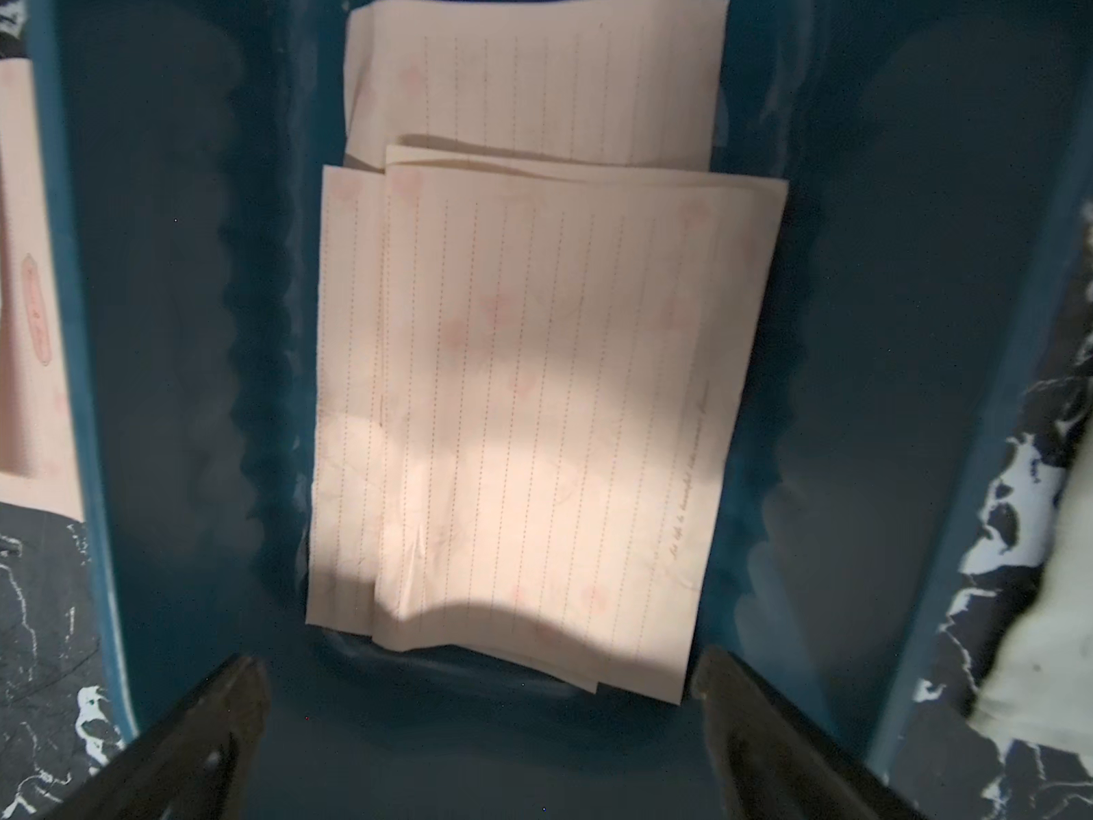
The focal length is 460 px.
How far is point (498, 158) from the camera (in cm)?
12.4
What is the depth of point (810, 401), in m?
0.112
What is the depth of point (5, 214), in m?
0.148
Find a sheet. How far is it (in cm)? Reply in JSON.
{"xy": [591, 79], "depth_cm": 11.9}
